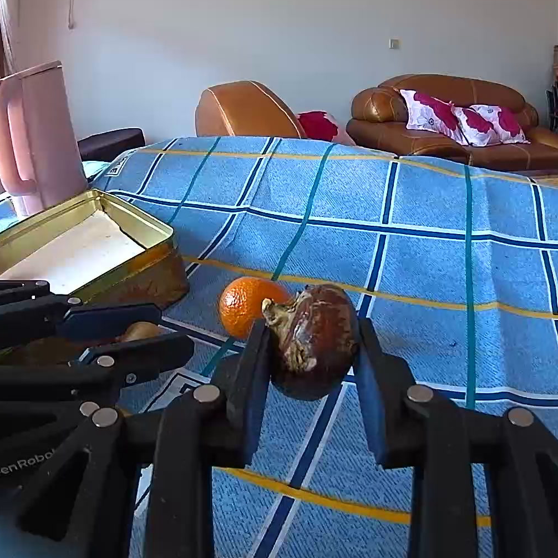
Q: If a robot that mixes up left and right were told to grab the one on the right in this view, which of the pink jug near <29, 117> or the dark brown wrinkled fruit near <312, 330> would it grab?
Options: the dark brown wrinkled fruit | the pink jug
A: the pink jug
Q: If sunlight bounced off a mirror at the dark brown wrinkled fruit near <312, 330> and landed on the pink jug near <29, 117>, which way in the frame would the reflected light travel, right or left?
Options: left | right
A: left
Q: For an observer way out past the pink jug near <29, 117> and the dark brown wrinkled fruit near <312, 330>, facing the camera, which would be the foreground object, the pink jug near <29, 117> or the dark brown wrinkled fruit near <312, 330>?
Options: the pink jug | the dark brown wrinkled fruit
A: the pink jug
